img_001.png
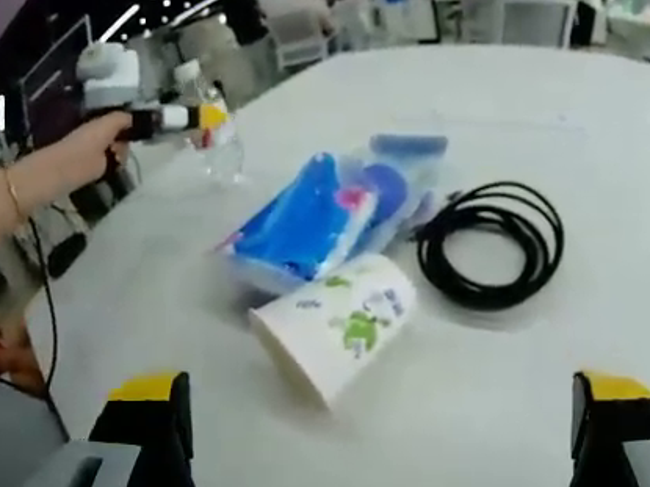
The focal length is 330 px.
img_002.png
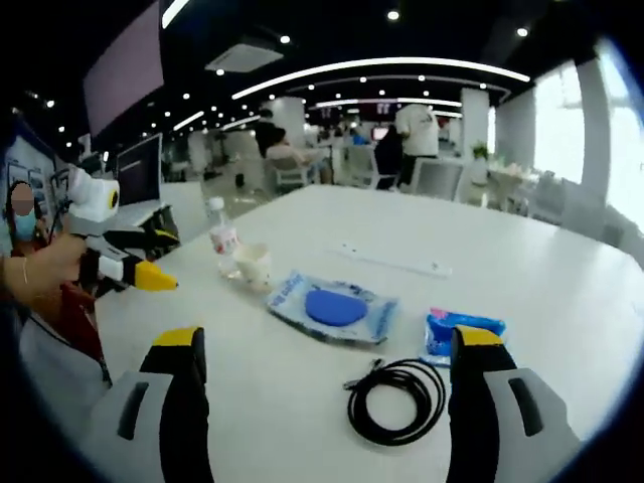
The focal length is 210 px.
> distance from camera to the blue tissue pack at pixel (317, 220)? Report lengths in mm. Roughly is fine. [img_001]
~262mm.
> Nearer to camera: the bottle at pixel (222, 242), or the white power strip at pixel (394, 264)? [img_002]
The bottle.
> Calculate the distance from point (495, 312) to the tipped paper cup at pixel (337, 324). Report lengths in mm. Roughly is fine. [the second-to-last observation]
~109mm.
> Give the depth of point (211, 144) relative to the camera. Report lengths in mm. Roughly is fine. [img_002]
~4483mm.
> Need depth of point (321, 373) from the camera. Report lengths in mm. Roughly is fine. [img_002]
~236mm.
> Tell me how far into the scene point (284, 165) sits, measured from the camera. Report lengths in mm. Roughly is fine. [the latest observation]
~2785mm.
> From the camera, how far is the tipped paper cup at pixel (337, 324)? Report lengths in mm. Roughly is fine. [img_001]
~159mm.
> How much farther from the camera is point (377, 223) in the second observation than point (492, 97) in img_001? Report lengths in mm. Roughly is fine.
207mm.
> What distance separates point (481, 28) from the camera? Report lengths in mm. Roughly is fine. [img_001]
~2172mm.
